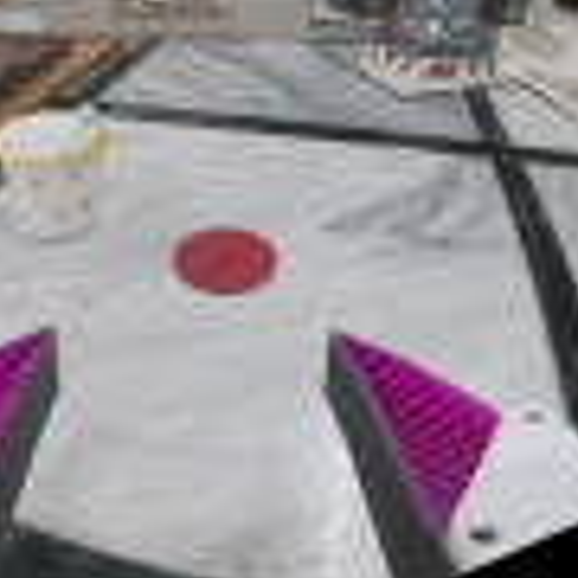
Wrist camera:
<question>When you look at this picture and think about how far things are from the camera, which would you say is nearer, pixel (574, 22) or pixel (311, 80)?
1: pixel (311, 80)
2: pixel (574, 22)</question>
<answer>1</answer>
<question>When you look at this picture and think about how far things are from the camera, which would you say is nearer, pixel (337, 305) or pixel (157, 362)?
1: pixel (337, 305)
2: pixel (157, 362)</question>
<answer>2</answer>
<question>When you look at this picture and think about how far things are from the camera, which would you say is nearer, pixel (138, 93) or pixel (369, 330)?
1: pixel (369, 330)
2: pixel (138, 93)</question>
<answer>1</answer>
<question>So how far is pixel (157, 362) from pixel (311, 80)?
1: 8.4 cm
2: 31.4 cm
3: 16.3 cm
4: 60.4 cm</question>
<answer>4</answer>
<question>Pixel (350, 292) is how far from the camera?
1: 22.1 cm
2: 100.0 cm
3: 212.8 cm
4: 47.0 cm</question>
<answer>4</answer>
<question>I need the actual distance from pixel (138, 93) to pixel (369, 330), not the on-screen one.
1: 54.2 cm
2: 83.8 cm</question>
<answer>1</answer>
